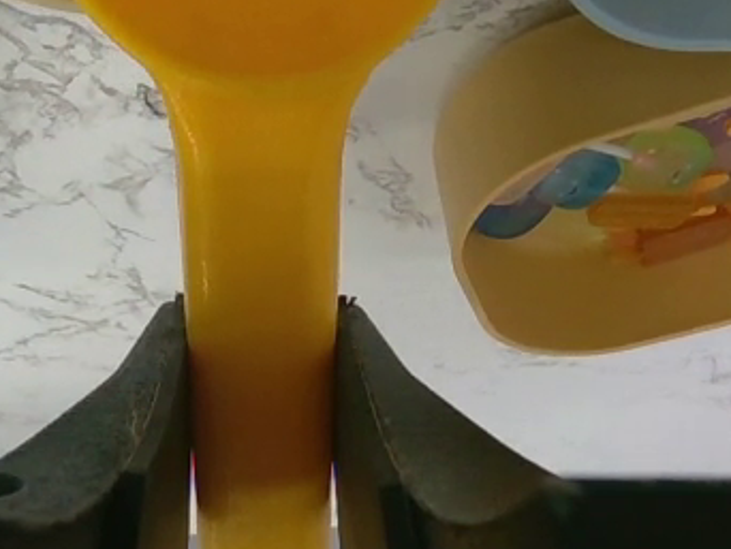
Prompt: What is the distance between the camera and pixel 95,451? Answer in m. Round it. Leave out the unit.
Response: 0.08

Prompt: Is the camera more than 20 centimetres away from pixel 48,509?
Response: Nope.

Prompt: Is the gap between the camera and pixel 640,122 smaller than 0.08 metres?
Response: Nope.

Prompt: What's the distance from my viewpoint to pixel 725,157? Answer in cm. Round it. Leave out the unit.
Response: 23

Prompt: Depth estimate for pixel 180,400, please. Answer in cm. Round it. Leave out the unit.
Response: 11

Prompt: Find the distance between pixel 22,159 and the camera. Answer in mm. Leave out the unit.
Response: 219

